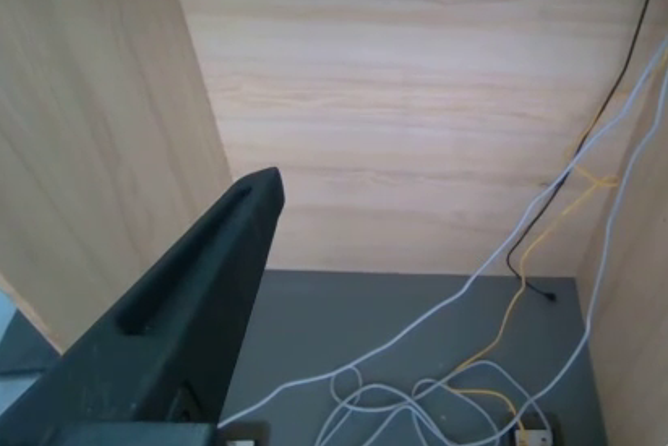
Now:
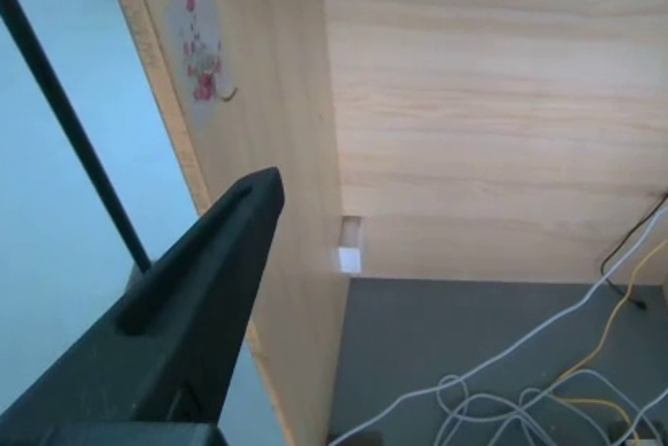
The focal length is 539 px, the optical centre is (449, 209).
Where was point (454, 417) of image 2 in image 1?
[344, 407]
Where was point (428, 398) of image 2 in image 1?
[316, 387]
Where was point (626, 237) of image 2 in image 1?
[528, 228]
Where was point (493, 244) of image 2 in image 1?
[395, 234]
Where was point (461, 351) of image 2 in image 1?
[359, 340]
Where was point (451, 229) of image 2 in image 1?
[350, 219]
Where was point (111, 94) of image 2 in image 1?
hidden
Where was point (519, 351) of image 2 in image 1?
[418, 341]
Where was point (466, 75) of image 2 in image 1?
[331, 63]
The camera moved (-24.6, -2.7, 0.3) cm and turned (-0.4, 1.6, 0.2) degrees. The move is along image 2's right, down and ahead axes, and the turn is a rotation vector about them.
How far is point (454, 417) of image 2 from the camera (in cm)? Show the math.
In image 1: (344, 407)
Lens distortion: small
Corrected for the turn = (344, 407) rotated by (0.4, -1.6, -0.2) degrees = (329, 404)
Parallax in x = 329 - 454 = -125 px
Pixels from centre = 329 - 449 = -120 px
Depth = (focal length · move right - pixels from centre · move ahead) / parallax = (539 · (-24.6) - (-120) · 0.3) / (-125) = (-13259.4 - (-36)) / (-125) = -13223.4 / (-125) = 105.8 cm
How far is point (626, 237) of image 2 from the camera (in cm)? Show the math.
In image 1: (528, 228)
Lens distortion: small
Corrected for the turn = (528, 228) rotated by (0.4, -1.6, -0.2) degrees = (513, 224)
Parallax in x = 513 - 626 = -113 px
Pixels from centre = 513 - 449 = 64 px
Depth = (focal length · move right - pixels from centre · move ahead) / parallax = (539 · (-24.6) - 64 · 0.3) / (-113) = (-13259.4 - 19.2) / (-113) = -13278.6 / (-113) = 117.5 cm
